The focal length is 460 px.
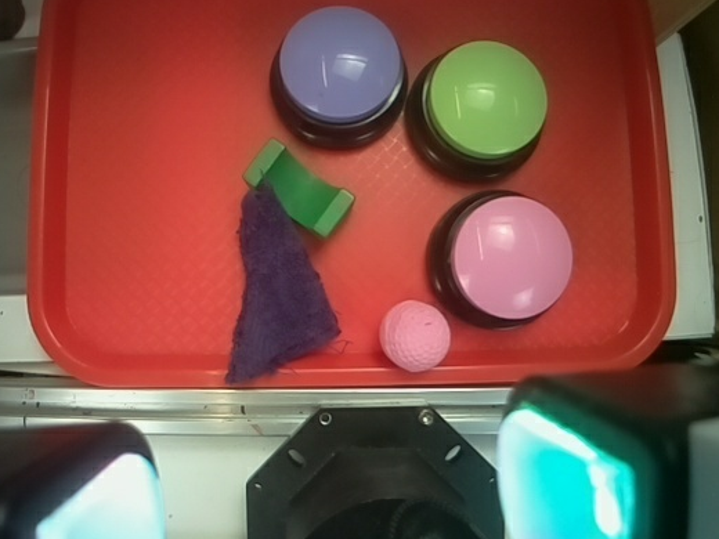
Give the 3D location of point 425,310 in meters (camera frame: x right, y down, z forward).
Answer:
(0.037, 0.023, 0.258)

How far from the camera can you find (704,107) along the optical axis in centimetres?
31.8

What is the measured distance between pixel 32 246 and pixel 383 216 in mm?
214

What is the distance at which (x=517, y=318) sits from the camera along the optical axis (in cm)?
25.9

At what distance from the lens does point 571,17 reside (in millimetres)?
313

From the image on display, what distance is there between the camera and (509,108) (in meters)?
0.261

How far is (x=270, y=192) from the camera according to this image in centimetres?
26.7

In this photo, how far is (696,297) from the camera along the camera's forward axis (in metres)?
0.306

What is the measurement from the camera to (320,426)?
25.5 centimetres

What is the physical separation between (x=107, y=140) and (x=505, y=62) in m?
0.246

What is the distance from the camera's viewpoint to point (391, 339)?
25.6cm

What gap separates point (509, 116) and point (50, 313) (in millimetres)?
292

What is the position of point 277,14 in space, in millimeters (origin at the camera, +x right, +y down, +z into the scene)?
(-54, -168, 296)

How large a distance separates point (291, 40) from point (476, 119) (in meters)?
0.113

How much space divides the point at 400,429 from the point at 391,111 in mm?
185

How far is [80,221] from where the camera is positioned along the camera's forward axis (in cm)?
27.4

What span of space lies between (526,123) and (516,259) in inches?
3.04

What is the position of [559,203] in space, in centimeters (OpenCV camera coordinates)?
(13.0, -4.3, 30.0)
